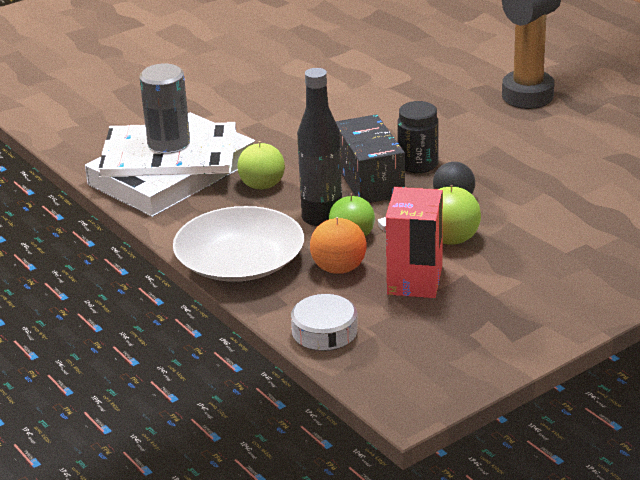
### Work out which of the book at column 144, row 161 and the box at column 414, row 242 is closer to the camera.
The box.

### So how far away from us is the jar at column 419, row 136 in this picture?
2.20 m.

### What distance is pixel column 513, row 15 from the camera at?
2.33 m.

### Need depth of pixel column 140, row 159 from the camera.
2.21 m.

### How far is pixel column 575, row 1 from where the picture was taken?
2.76 m.

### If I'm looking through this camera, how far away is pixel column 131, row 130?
2.29 m.

